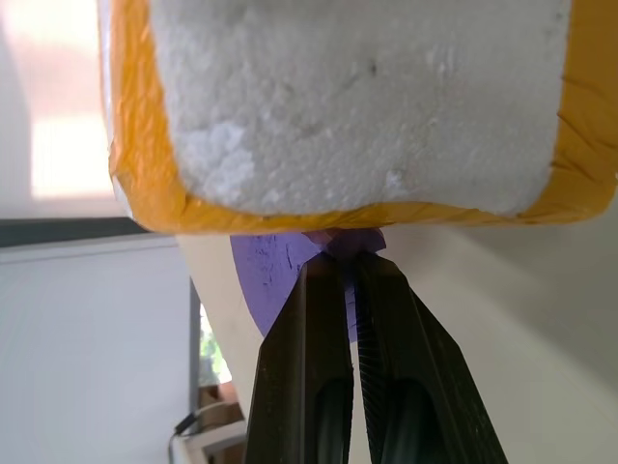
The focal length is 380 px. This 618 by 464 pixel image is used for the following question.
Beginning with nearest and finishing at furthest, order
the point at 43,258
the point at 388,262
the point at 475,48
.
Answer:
the point at 475,48, the point at 388,262, the point at 43,258

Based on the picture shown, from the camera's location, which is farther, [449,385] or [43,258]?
[43,258]

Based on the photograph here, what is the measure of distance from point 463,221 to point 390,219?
0.015 m

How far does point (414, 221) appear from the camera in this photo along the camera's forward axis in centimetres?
6.9

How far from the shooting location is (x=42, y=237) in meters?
0.776

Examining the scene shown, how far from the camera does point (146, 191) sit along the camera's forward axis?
62 mm

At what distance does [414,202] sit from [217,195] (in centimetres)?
3.2

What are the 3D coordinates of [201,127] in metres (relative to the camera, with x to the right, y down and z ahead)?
(-0.017, -0.017, 0.059)

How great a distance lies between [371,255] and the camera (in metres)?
0.088

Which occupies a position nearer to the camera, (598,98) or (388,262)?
(598,98)

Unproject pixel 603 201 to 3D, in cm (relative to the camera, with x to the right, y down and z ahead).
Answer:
(5.8, -0.6, 7.4)

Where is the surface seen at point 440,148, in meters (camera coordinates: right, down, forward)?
(0.020, -0.013, 0.059)

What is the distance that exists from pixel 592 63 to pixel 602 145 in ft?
0.045

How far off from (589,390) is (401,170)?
4.09 inches

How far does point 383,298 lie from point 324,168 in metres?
0.028

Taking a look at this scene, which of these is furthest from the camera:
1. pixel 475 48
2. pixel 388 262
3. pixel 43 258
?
pixel 43 258

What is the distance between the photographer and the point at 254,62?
0.056 metres

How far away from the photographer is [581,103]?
0.061m

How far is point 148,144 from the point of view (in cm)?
6.0

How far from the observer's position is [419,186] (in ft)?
0.199

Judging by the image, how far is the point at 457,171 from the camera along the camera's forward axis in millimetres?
61

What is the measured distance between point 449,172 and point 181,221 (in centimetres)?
4.5
